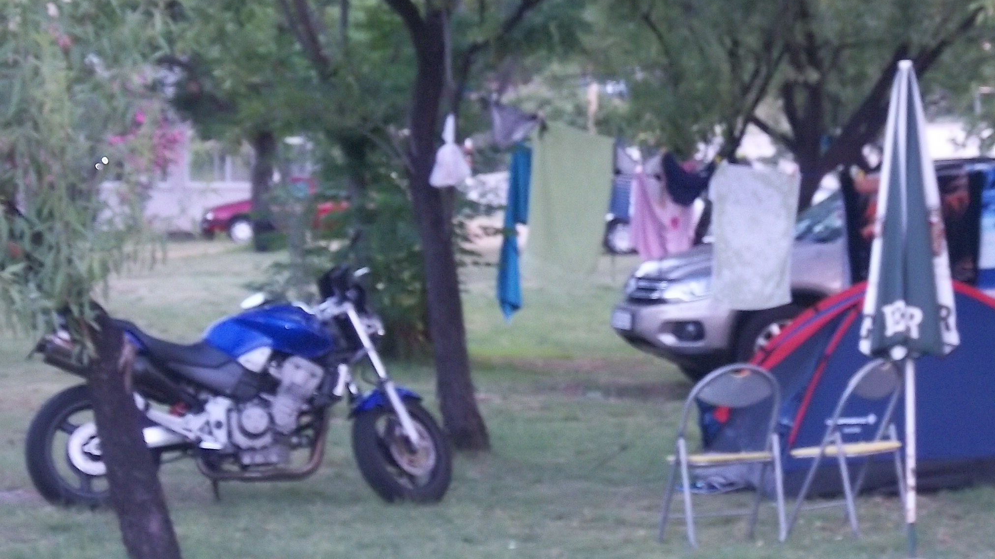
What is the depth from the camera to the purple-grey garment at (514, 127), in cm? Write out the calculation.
Opposite edges: (491, 121), (539, 121)
Real size across the view ≈ 27.0 cm
Size in pixels = 539 - 491 = 48 px
Focal length ≈ 3640 px
Distance = focal length × real size / size in pixels = 3640 × 27.0 / 48 = 2047.5 cm
